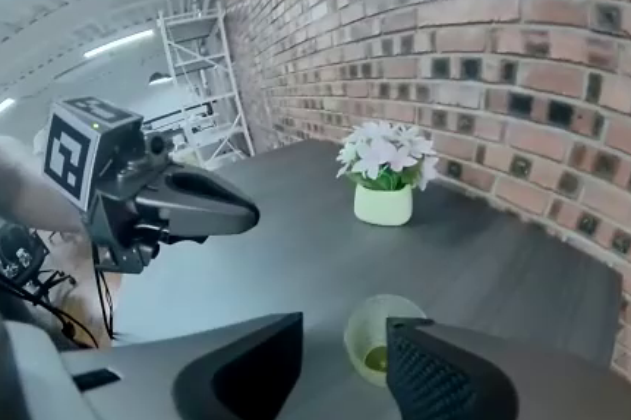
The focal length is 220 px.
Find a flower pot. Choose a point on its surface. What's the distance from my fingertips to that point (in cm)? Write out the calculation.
Where the fingertips would meet: pixel (329, 309), depth ≈ 10.7 cm
Flower pot: pixel (379, 208), depth ≈ 43.7 cm
Ahead = object depth - fingertip depth = 43.7 - 10.7 = 33.0 cm
Right of the fingertips ≈ 8.0 cm
Down from the fingertips ≈ -4.8 cm
Total distance = sqrt(ahead^2 + right^2 + down^2) = sqrt(33.0^2 + 8.0^2 + (-4.8)^2) = 34.3 cm
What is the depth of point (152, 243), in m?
0.170
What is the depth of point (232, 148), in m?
2.559
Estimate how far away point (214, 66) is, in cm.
236.6
